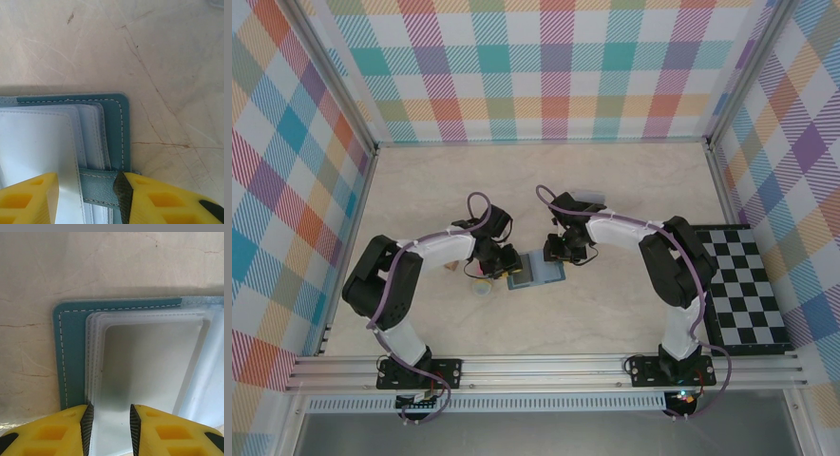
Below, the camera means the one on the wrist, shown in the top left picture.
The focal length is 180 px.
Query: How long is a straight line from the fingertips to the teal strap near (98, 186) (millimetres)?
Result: 7 mm
